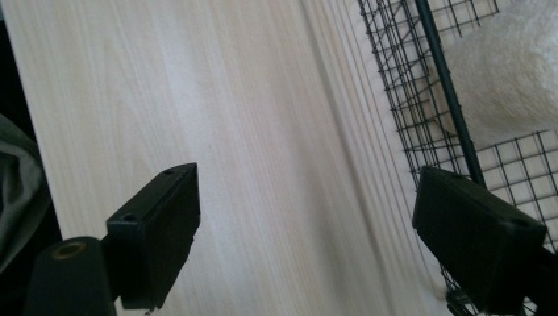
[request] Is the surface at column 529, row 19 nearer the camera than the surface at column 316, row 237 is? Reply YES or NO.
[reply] YES
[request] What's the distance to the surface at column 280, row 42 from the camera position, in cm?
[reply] 19.2 centimetres
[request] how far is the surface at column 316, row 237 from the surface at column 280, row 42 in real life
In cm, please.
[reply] 13.2 centimetres
